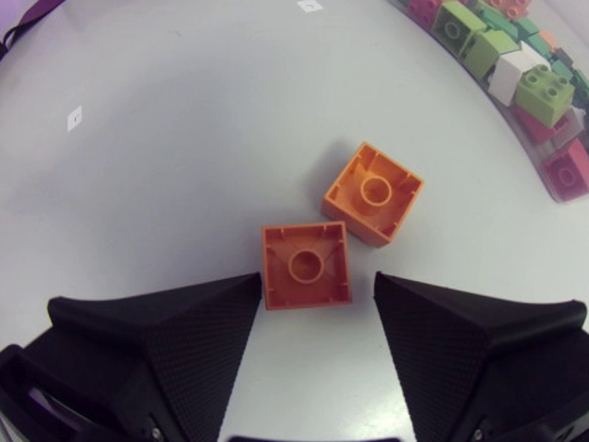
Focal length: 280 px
Give the depth of the point at (264, 364) relative to the camera. (Unit: mm) 114
The point at (258, 323) and the point at (404, 53): which is further from the camera? point at (404, 53)
is the point at (449, 161) further away than 200 mm from cam nope
